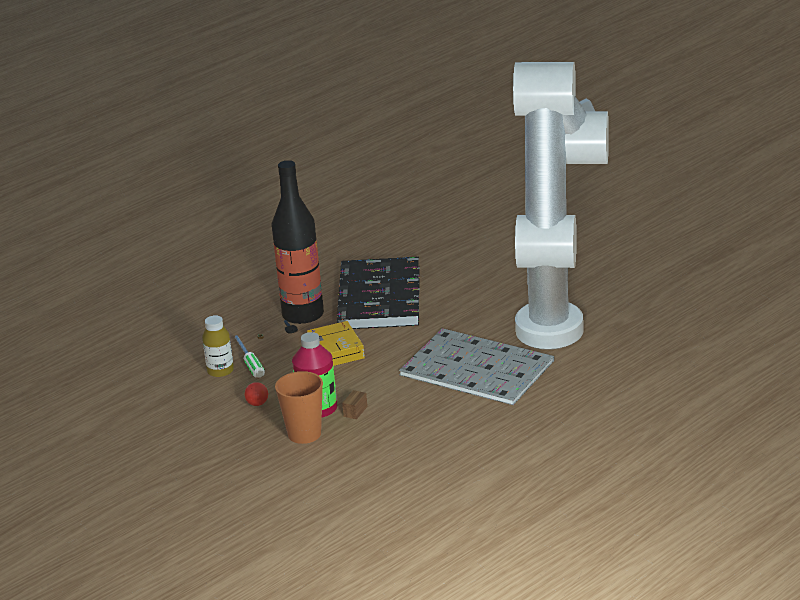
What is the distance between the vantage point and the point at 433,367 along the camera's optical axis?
3.477m

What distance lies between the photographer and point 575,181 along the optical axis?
4044 millimetres

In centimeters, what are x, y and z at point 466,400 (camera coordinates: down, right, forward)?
(16.8, 11.1, 340.0)

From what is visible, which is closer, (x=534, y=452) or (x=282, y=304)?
(x=534, y=452)

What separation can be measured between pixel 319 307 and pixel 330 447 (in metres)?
0.413

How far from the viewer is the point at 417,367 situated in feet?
11.418

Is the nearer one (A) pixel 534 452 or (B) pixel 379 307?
(A) pixel 534 452

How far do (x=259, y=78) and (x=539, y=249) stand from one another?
1.335 m

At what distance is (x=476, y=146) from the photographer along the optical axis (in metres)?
4.208

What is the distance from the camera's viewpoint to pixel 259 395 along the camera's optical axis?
340.6 cm

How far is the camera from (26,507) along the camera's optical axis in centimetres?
322.6

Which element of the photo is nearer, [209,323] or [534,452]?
[534,452]

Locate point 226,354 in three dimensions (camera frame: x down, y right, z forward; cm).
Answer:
(9.4, -29.8, 350.1)

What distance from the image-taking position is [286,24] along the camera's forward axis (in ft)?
15.849

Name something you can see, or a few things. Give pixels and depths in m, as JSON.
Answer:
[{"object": "cup", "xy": [301, 405], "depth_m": 3.275}, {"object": "bottle", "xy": [296, 252], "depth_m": 3.575}]

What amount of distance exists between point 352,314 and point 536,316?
33.7 centimetres

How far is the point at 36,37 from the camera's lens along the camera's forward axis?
4869mm

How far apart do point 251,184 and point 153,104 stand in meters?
0.480
